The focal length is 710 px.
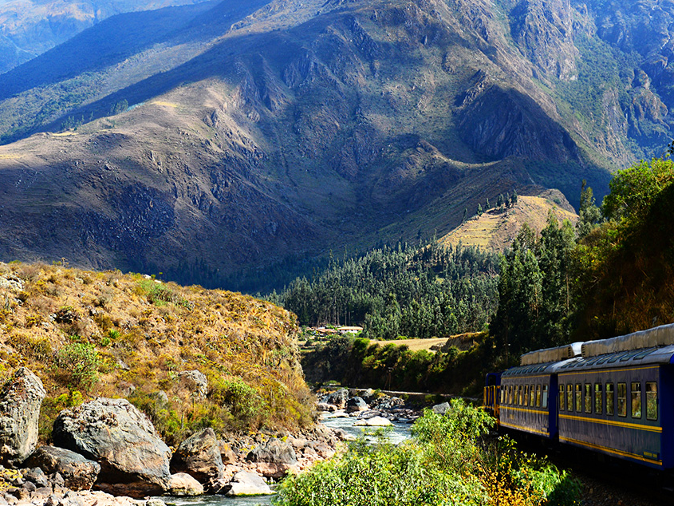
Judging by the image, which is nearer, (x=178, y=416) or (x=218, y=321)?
(x=178, y=416)

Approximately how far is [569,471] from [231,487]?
69.0 feet

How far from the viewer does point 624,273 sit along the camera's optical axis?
47.5 metres

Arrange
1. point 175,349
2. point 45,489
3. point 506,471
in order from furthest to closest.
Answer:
1. point 175,349
2. point 45,489
3. point 506,471

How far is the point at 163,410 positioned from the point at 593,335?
93.7ft

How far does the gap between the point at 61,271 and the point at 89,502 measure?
80.4 ft

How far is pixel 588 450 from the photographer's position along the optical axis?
25.1 metres

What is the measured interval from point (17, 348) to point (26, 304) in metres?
5.71

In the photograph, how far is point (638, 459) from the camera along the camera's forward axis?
18862mm

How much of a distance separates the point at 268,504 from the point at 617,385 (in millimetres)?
19056

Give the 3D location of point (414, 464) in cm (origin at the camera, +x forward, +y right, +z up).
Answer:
(1638, 179, -486)

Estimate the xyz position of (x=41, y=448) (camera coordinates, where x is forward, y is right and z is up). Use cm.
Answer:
(3368, -1373, -907)

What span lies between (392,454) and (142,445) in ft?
75.2

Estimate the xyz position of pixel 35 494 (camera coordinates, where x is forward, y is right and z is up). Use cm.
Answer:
(3081, -1280, -1024)

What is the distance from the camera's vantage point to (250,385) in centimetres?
5234

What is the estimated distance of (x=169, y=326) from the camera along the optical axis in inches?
2130

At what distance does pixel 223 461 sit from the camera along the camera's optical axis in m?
41.8

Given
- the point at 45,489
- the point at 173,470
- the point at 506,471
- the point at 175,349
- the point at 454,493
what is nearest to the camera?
the point at 454,493

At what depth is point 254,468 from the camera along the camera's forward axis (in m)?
41.8

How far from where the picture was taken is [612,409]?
825 inches

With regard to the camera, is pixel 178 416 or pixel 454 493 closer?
pixel 454 493

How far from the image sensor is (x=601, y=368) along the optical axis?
73.1ft

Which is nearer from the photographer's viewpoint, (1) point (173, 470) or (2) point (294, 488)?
(2) point (294, 488)
